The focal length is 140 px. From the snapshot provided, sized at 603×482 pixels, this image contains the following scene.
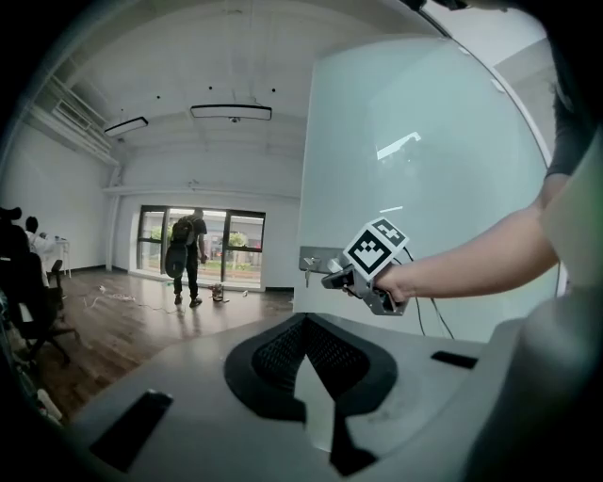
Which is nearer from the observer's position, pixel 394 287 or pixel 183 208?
pixel 394 287

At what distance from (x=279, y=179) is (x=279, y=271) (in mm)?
2059

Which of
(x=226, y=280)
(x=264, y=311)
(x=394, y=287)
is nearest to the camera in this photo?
(x=394, y=287)

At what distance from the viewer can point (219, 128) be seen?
2.191 m

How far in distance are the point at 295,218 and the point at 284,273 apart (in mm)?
1269

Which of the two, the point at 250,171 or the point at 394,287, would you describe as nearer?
the point at 394,287

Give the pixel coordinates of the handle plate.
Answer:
[315, 260]

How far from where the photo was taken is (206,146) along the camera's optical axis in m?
2.540

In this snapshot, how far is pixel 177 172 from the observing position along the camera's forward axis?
8.010 feet

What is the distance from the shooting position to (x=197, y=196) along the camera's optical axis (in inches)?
110.08

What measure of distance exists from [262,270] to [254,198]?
163.8 centimetres

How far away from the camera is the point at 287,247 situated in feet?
10.390

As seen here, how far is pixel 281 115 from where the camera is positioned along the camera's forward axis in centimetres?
198.3

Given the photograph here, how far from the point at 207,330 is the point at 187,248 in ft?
3.981

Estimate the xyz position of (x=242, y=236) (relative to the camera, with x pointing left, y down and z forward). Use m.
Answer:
(1.386, -0.099, 3.121)

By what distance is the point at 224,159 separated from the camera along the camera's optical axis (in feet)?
8.770

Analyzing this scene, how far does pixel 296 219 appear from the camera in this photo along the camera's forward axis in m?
3.180

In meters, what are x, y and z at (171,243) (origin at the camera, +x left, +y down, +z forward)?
(1.944, 0.034, 1.653)
